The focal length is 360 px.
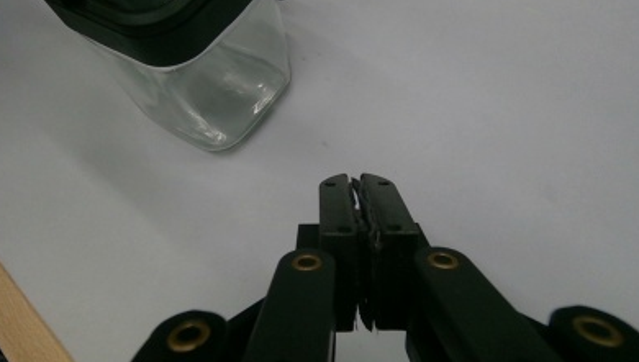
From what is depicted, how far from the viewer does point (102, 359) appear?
150 mm

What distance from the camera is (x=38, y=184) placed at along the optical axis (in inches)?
7.49

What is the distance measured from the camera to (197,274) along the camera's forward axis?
16.3 cm

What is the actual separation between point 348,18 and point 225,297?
0.18m

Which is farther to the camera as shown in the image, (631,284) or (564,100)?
(564,100)

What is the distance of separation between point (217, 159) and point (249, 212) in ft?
0.12

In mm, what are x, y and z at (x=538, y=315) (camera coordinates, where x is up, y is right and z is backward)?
(-56, 91, -146)

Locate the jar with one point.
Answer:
[215, 81]

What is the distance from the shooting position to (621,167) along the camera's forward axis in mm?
172

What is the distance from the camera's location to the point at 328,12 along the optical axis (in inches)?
9.19

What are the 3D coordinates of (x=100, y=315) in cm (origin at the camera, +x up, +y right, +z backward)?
(-5.9, -9.6, -15.8)

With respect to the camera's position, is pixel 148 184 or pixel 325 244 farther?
pixel 148 184

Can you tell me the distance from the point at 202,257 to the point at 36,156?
11.8 centimetres

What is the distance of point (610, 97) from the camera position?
190 mm

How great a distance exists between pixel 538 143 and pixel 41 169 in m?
0.26

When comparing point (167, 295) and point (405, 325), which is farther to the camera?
point (167, 295)

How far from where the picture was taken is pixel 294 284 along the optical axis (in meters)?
0.06

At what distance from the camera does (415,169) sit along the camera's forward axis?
17.9 centimetres
